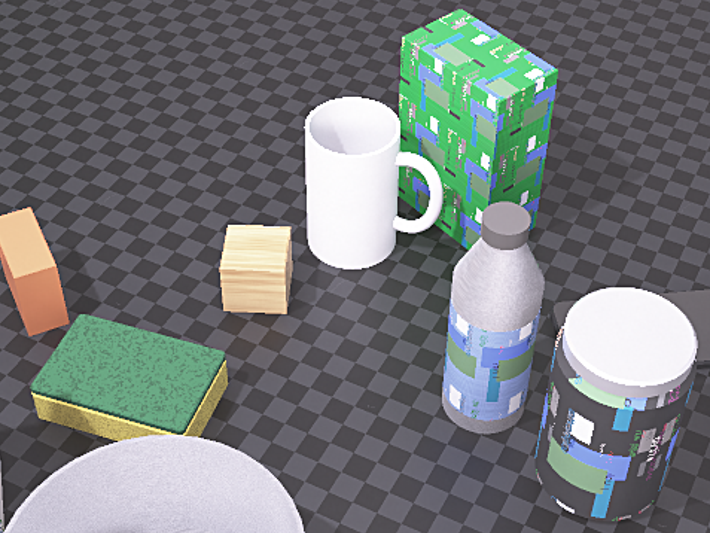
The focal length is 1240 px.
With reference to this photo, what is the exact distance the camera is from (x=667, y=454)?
78.0 cm

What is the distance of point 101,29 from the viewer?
120.3 cm

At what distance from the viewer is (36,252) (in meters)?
0.897

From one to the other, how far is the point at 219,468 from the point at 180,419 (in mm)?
86

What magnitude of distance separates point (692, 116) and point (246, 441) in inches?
20.74

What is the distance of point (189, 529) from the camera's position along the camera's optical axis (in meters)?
0.804

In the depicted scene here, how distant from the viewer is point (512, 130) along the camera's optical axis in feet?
2.964

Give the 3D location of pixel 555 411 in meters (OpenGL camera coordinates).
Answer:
(0.125, -0.090, -0.770)

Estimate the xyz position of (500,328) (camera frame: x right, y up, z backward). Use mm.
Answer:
(93, -39, -786)

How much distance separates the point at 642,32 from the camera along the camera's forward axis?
1210 millimetres

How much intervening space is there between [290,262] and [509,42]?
23.5cm

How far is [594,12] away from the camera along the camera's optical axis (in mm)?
1233

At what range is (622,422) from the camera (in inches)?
28.87
